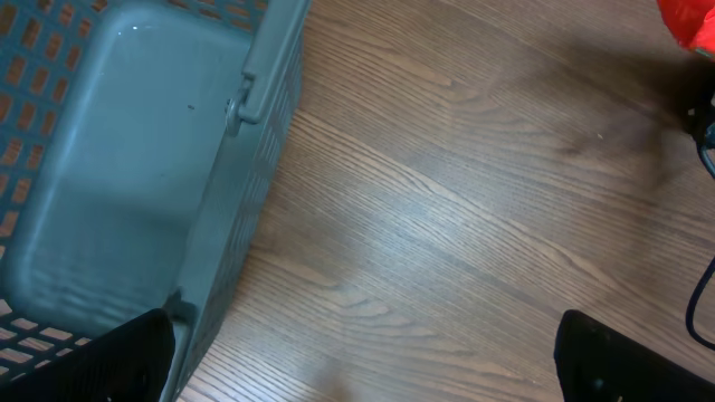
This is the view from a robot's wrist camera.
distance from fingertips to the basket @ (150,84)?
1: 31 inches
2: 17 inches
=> 2
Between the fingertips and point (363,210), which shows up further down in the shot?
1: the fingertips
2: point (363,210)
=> 1
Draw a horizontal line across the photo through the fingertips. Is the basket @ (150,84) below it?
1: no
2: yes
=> 1
